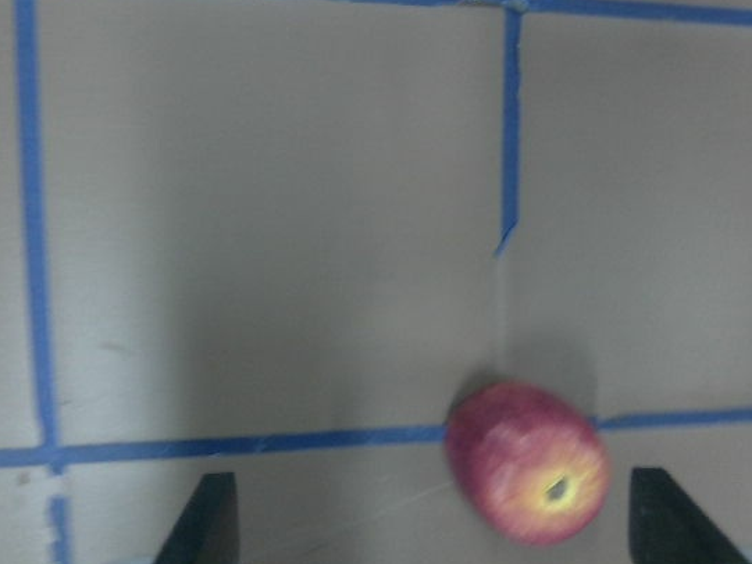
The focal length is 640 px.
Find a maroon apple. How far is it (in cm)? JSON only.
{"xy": [528, 459], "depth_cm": 30.3}
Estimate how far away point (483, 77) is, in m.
0.34
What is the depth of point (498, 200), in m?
0.35
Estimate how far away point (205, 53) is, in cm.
32.2
